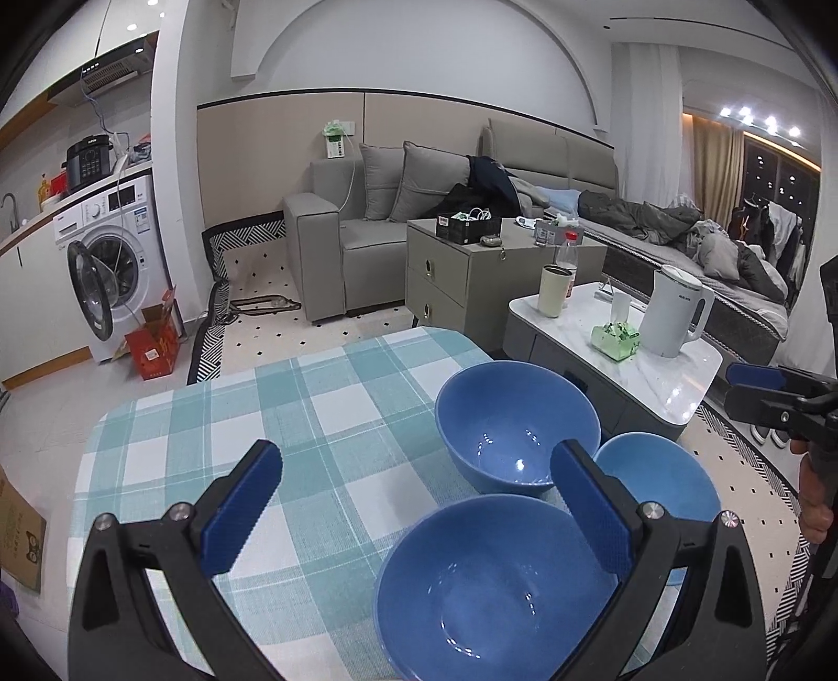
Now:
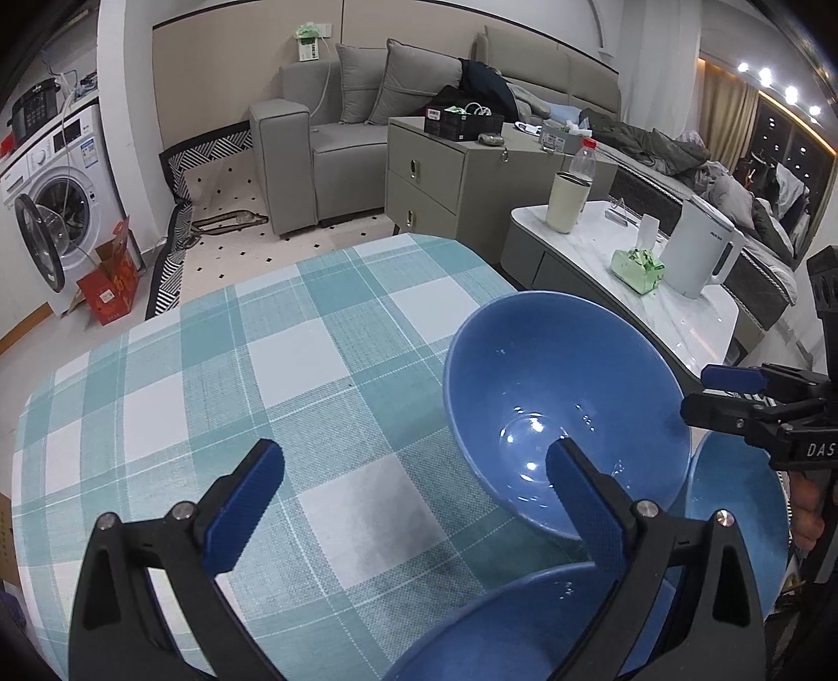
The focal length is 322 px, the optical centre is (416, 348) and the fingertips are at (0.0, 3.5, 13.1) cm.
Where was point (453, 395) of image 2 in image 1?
[443, 423]
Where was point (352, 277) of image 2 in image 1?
[382, 357]
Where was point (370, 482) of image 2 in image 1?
[392, 478]
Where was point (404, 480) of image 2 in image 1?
[414, 476]
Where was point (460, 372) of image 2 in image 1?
[446, 405]
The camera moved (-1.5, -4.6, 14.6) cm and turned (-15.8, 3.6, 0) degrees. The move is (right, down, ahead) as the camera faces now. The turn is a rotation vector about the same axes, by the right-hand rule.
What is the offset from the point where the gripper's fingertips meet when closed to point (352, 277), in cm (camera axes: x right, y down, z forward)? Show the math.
In image 1: (382, 357)
Lens distortion: too large to triangulate
Depth ≈ 34.3 cm
Right of the camera ≈ -7.0 cm
Down from the camera ≈ -7.7 cm
From the fingertips = (right, down, depth) − fingertips = (-7.0, -7.7, 34.3) − (0.0, 3.5, 13.1) = (-7.0, -11.2, 21.2) cm
If I closed now, would that point be between the fingertips? no
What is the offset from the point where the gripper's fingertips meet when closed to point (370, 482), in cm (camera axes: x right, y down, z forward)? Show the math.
In image 1: (392, 478)
Lens distortion: small
Without the rotation = (392, 478) rotated by (15.8, -3.6, 0) degrees = (374, 383)
Shift in y = 383 − 482 = -99 px
Pixels from centre = 383 − 348 = 35 px
Depth = (focal length × move down − pixels from centre × move ahead) ÷ shift = (322 × (-4.6) − 35 × 14.6) ÷ (-99) = (-1481.2 − 511) ÷ (-99) = -1992.2 ÷ (-99) = 20.1 cm
Right of the camera ≈ -3.1 cm
Down from the camera ≈ 9.0 cm
From the fingertips = (right, down, depth) − fingertips = (-3.1, 9.0, 20.1) − (0.0, 3.5, 13.1) = (-3.1, 5.5, 7.0) cm
If I closed now, would that point be between the fingertips? no
